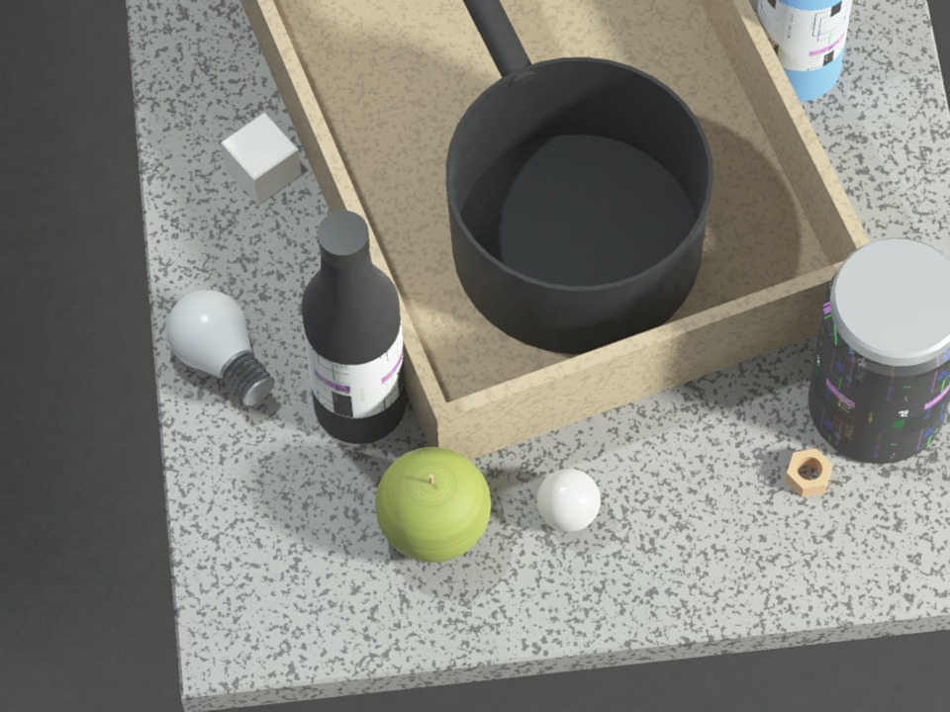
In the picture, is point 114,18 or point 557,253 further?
point 114,18

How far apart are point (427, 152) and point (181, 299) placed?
20.5 centimetres

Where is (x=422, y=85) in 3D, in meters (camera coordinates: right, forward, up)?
(-0.036, 2.322, 0.182)

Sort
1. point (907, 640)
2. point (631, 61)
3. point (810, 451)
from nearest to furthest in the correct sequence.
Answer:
point (810, 451), point (631, 61), point (907, 640)

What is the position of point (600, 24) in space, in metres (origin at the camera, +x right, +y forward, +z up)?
(0.085, 2.342, 0.226)

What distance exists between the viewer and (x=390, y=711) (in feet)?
9.269

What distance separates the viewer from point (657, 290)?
7.155 ft

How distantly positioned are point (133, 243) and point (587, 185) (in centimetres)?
82.7

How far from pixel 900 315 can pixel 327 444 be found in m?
0.385

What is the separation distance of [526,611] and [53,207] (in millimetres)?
1012

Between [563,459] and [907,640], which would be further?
[907,640]

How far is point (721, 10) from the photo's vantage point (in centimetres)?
230.1

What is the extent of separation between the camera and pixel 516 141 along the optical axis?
2.287 metres

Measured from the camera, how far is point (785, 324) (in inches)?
86.85

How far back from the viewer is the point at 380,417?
2182 mm

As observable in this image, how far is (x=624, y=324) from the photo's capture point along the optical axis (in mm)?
2204

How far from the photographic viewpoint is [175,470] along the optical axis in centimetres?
220.2
